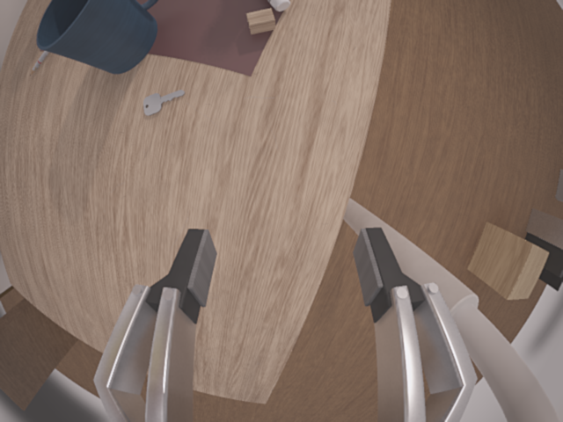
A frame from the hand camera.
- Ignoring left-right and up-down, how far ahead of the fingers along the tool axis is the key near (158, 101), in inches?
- About 5.9 in.
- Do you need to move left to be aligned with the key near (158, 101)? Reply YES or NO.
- YES.
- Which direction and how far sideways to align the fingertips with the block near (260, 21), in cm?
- Best guess: 2.2 cm to the left.
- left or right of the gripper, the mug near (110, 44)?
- The mug near (110, 44)? left.
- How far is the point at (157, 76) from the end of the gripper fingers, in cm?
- About 22.6 cm from the point at (157, 76).
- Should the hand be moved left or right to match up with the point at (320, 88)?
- That's right.
